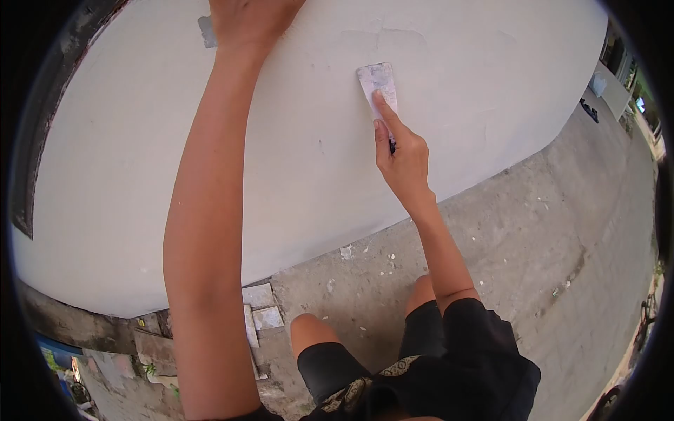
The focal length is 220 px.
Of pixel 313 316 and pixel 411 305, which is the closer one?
pixel 411 305

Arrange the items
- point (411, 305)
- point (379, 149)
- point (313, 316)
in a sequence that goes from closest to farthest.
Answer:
point (379, 149) < point (411, 305) < point (313, 316)

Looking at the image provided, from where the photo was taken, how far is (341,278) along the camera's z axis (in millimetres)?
777

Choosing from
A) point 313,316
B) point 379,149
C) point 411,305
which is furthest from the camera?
point 313,316

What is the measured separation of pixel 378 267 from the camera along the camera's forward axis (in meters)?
0.776

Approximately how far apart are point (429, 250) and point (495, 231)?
665mm

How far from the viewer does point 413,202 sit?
287 mm

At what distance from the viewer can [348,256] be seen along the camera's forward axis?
0.803 metres

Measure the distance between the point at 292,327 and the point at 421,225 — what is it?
1.744 ft

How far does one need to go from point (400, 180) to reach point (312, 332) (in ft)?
1.736

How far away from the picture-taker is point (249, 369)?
5.72 inches

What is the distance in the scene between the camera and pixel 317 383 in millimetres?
457

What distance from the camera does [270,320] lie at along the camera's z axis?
0.755 meters

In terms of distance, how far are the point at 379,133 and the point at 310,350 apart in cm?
57.8

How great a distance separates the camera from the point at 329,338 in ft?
1.833

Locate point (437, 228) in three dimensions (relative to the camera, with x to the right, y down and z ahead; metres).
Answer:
(0.140, 0.025, 0.299)

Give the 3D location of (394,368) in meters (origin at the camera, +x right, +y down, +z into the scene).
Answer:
(0.082, 0.249, 0.269)

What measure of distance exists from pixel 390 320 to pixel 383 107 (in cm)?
69.9

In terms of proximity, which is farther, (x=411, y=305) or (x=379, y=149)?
(x=411, y=305)

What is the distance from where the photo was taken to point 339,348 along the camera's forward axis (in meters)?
0.521

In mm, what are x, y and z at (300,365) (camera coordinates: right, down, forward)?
(-126, 456, 514)

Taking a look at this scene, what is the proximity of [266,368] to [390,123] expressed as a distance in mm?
983
